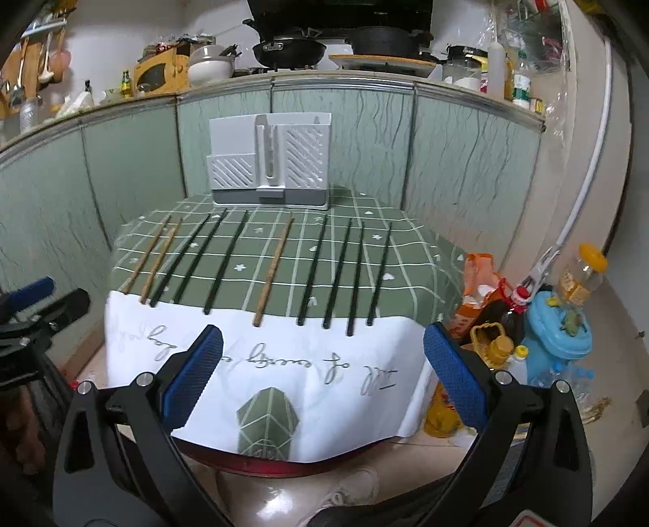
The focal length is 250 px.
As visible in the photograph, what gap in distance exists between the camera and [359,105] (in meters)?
0.632

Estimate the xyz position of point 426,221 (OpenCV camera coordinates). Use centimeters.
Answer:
(34.1, -12.3, 75.7)

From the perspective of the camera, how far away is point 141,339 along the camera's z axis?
202mm

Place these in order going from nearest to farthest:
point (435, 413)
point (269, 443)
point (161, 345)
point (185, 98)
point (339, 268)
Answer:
point (269, 443), point (161, 345), point (339, 268), point (435, 413), point (185, 98)

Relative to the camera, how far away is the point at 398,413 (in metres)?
0.247

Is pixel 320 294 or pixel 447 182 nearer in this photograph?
pixel 320 294

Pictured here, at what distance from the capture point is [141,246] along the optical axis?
0.349 metres

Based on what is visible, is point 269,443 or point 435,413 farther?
point 435,413

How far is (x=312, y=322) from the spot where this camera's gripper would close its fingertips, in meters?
0.125

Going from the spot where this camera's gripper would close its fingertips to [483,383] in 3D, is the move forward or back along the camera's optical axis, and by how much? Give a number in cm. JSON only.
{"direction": "back", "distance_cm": 6.7}

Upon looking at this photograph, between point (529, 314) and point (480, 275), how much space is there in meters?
0.211

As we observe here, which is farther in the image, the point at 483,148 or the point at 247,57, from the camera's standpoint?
the point at 247,57

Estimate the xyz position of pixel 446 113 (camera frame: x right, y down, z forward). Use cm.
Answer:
(35.6, -41.6, 55.8)

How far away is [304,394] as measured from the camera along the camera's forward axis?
0.180m

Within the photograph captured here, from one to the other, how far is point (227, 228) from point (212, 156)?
0.155m

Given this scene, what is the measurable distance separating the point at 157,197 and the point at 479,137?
3.814 feet

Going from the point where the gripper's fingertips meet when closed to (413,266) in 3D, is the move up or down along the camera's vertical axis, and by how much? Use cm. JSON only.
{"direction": "up", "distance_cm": 2.7}

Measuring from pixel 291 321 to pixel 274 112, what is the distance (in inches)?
28.32

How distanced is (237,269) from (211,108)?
0.769 m

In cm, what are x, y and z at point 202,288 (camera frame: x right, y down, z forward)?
(-14.7, 3.6, 27.9)

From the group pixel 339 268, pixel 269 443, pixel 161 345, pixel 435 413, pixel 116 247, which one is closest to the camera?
pixel 269 443

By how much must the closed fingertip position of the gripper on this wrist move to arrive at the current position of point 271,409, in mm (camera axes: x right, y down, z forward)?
(-40, 79, 34)

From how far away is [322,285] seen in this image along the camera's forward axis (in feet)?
0.970

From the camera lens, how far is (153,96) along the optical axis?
2.050 feet

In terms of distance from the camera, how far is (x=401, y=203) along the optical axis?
758mm

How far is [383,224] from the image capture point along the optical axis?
0.442 meters

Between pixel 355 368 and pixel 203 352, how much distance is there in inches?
5.93
